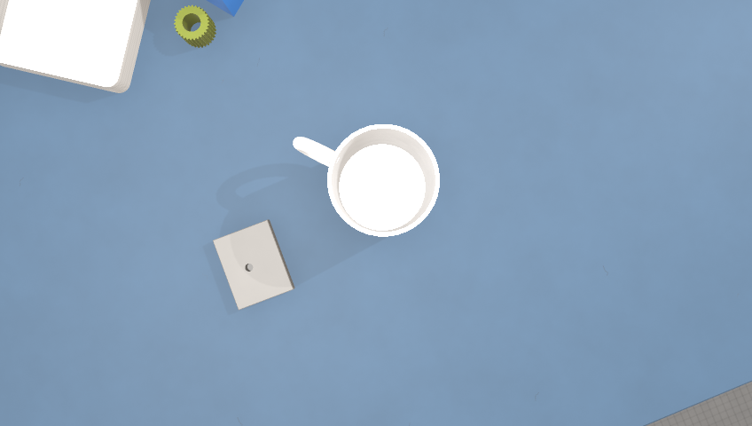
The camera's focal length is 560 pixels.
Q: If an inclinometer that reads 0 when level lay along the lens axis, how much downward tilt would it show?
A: ~89°
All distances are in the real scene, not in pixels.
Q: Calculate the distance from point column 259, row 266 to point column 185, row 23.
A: ~21.3cm
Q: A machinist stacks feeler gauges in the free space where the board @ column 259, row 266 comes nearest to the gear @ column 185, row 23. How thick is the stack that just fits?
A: ~15.9cm
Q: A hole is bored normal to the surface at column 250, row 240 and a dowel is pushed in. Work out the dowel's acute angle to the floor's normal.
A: ~0°
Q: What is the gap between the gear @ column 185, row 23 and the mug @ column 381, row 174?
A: ~12.2cm
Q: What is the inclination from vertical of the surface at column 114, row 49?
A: ~90°
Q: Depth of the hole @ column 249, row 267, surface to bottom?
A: ~0.9cm
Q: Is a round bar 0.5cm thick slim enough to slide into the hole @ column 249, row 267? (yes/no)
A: yes
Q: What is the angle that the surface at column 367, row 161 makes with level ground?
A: ~0°
